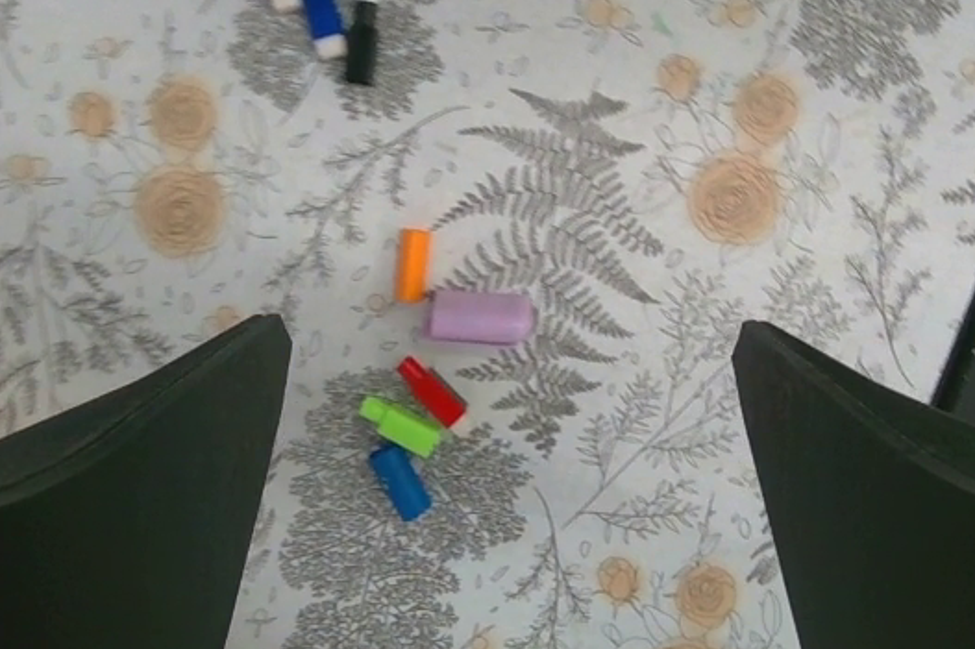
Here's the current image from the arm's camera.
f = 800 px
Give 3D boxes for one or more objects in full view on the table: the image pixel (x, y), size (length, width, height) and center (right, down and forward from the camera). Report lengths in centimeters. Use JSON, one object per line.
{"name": "purple block", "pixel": [487, 318], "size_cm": [4.2, 2.0, 2.1], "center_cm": [-0.3, -0.4, 33.4]}

